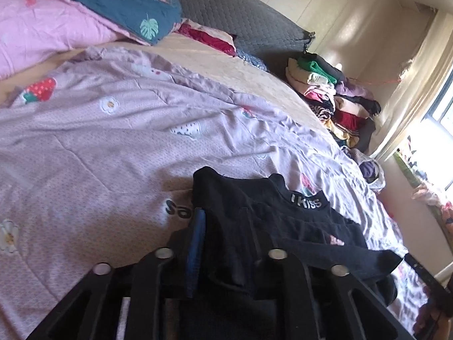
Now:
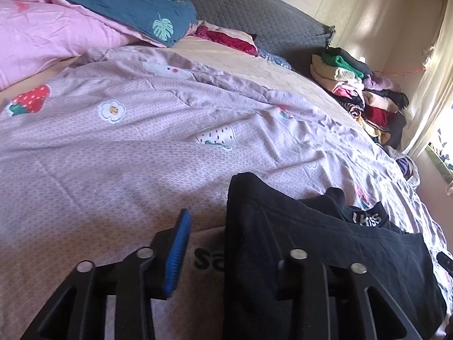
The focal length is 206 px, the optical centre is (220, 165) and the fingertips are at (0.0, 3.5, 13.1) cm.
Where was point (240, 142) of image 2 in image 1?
[204, 134]
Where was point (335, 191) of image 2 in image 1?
[276, 175]
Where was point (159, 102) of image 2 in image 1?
[144, 100]
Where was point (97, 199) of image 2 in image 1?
[103, 166]
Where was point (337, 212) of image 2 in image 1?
[276, 191]
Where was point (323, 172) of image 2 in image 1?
[271, 162]
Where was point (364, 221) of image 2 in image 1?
[302, 202]
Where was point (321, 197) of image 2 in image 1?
[263, 179]
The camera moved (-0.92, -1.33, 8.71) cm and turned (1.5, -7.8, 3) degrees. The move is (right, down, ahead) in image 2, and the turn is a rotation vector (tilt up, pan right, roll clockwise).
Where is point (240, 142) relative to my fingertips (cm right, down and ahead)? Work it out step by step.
Same point in image 1: (204, 134)
Lens distortion: small
Corrected for the turn = (204, 134) rotated by (-1.5, 7.8, -3) degrees = (231, 140)
Disparity in x = 231 - 240 = -9 px, too small to triangulate
Depth by eye ≈ 28.3 cm
Right of the camera = (x - centre x) · depth / focal length = (240 - 220) · 28.3 / 206 = 2.7 cm
Down from the camera = (y - centre y) · depth / focal length = (142 - 165) · 28.3 / 206 = -3.2 cm
From the fingertips = (right, down, depth) - fingertips = (2.7, -3.2, 28.3) - (0.0, 3.5, 13.1) = (2.7, -6.7, 15.2) cm
Between the fingers? no
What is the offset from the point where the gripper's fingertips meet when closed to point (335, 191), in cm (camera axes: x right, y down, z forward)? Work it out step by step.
Same point in image 1: (276, 175)
Lens distortion: too large to triangulate
Depth by eye ≈ 23.9 cm
Right of the camera ≈ 15.1 cm
Down from the camera ≈ 3.4 cm
From the fingertips = (right, down, depth) - fingertips = (15.1, 3.4, 23.9) - (0.0, 3.5, 13.1) = (15.1, -0.1, 10.8) cm
Between the fingers? no
